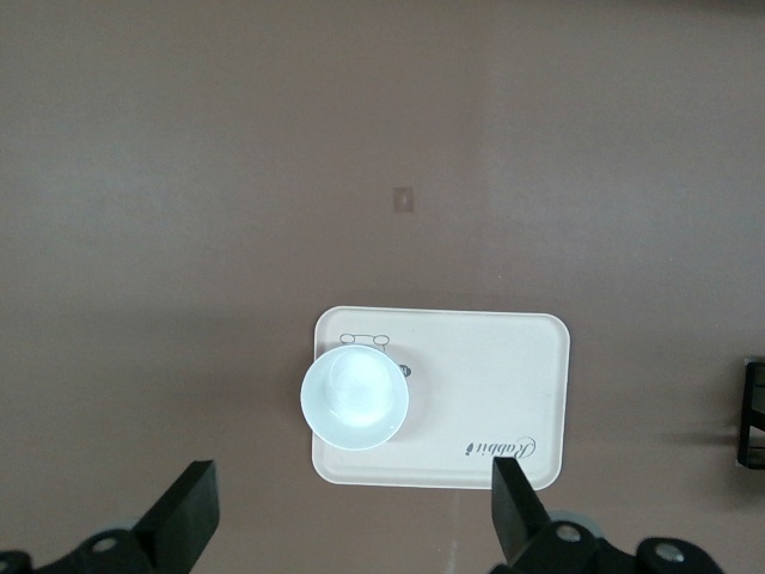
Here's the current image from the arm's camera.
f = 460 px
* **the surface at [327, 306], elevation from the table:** 0.0 centimetres.
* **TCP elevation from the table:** 39.8 centimetres.
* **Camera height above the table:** 55.7 centimetres.
